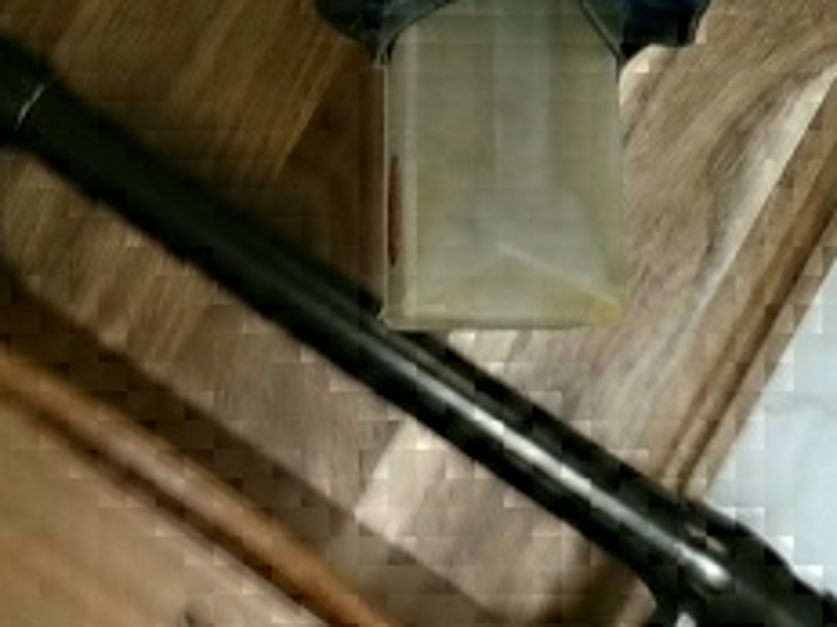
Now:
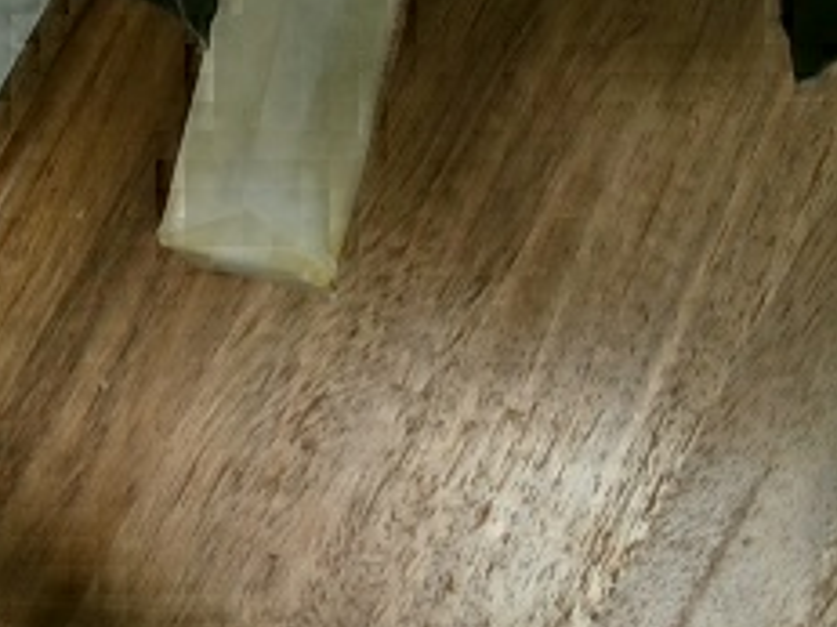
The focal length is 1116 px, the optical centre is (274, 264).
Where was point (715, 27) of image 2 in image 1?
out of view
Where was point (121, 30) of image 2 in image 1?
out of view
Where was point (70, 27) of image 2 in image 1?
out of view
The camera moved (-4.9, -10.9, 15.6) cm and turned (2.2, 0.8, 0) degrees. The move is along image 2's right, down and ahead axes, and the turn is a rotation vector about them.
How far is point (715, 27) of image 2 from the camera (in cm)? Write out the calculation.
Match in image 1: out of view, so can't triangulate
Depth ≈ 21.8 cm
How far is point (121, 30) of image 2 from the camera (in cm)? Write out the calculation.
Match in image 1: out of view, so can't triangulate
Depth ≈ 23.0 cm
